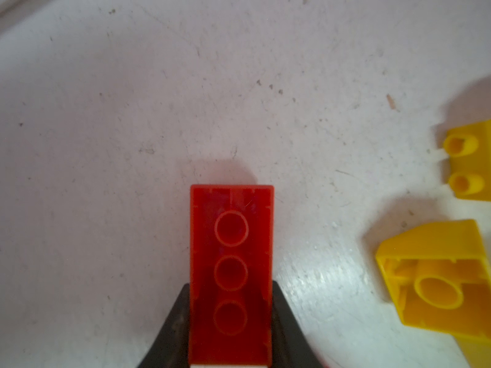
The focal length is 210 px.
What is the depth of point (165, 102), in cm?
10.2
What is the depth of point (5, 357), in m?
0.105
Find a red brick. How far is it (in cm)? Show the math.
Pixel: (231, 274)
Edges: (190, 275), (271, 276)
Span in the image = √((271 - 190)² + (276 - 275)²) = 81 px
Real span ≈ 3.1 cm
Distance from the camera = focal length × real span / span in the image = 210 × 3.1 / 81 = 8.0 cm
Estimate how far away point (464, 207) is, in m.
0.098
